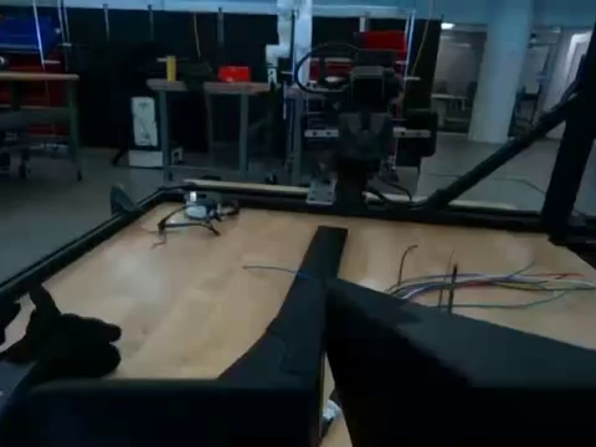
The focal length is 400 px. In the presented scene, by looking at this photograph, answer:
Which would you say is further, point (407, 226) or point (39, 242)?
point (39, 242)

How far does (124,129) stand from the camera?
454.4 centimetres

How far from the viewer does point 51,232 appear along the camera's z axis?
256.2 cm

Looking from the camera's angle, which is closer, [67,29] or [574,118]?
[574,118]

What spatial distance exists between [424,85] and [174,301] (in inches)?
161.04

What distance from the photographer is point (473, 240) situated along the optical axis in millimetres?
663

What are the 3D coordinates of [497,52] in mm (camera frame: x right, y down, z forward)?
(2347, -2013, 4766)

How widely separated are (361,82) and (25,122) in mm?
3693

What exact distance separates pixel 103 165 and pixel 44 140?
0.73m

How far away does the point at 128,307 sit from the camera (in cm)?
42.8

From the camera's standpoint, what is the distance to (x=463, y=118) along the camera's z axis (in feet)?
16.43

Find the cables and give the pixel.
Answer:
(478, 282)

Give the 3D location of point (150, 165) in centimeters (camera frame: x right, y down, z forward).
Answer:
(-162.2, -63.4, 439.3)

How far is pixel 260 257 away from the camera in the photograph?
0.56m

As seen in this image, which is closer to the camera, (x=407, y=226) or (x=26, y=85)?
(x=407, y=226)

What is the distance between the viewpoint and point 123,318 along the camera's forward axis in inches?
16.05

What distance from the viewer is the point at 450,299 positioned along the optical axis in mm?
475

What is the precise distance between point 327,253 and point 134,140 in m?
4.43
